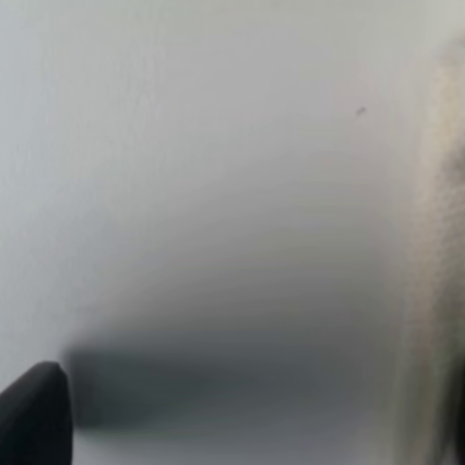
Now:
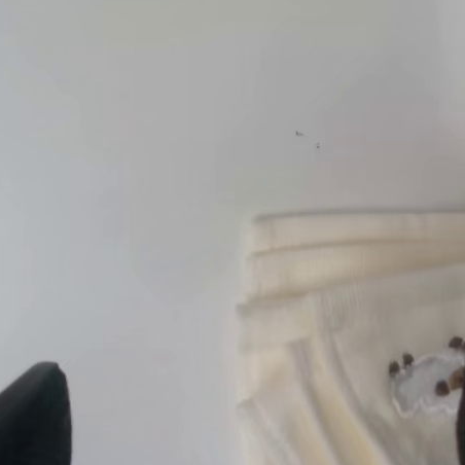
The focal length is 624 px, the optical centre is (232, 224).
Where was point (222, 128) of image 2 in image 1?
out of view
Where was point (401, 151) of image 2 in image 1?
out of view
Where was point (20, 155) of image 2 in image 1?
out of view
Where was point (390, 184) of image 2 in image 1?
out of view
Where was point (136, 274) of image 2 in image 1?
[161, 1]
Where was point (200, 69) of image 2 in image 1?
out of view
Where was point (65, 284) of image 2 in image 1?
out of view
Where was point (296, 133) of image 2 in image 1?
out of view
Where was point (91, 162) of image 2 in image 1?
out of view
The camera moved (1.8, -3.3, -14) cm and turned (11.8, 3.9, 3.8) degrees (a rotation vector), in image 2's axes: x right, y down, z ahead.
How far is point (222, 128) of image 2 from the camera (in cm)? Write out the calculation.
In image 1: out of view, so can't triangulate
Estimated depth ≈ 24.1 cm
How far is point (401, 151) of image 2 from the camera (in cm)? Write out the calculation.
In image 1: out of view, so can't triangulate
Estimated depth ≈ 24.7 cm
